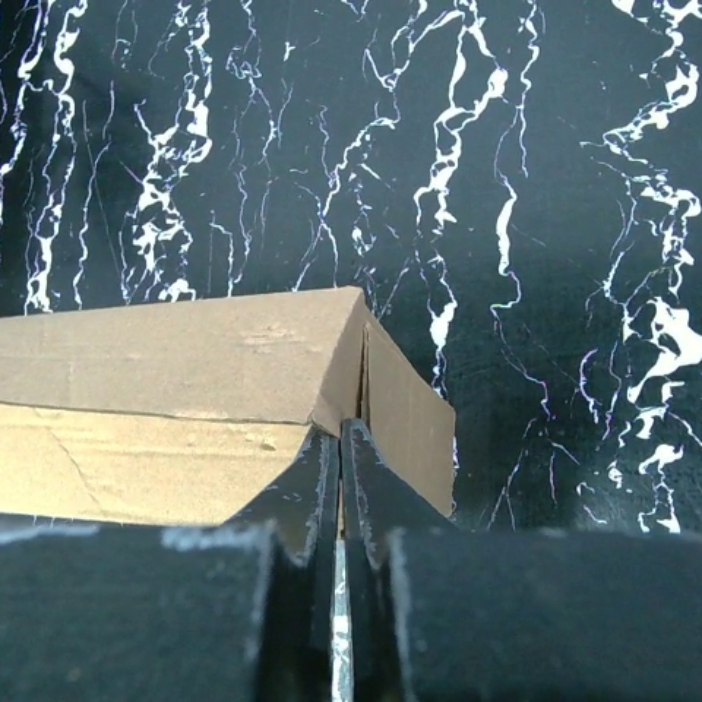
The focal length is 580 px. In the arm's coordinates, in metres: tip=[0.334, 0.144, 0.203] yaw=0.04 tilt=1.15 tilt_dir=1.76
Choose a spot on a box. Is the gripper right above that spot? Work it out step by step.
Box: pixel (146, 413)
Where the gripper would land: (449, 470)
Offset right in the image ≈ -0.056 m
Offset up in the image ≈ 0.007 m
Image right, in the arm's axes = (cos(yaw), sin(yaw)) = (cos(0.04), sin(0.04)) = (0.999, 0.040)
Image up, in the arm's axes = (-sin(yaw), cos(yaw)) = (-0.040, 0.999)
Move = offset right · image right + offset up · image up = -0.056 · (0.999, 0.040) + 0.007 · (-0.040, 0.999) = (-0.056, 0.005) m
Goal = tip + move = (0.334, 0.144) + (-0.056, 0.005) = (0.278, 0.149) m
Length of the move = √((-0.056)² + 0.005²) = 0.056 m
Lined up (within 0.02 m)? 0.056 ≥ 0.02, so no
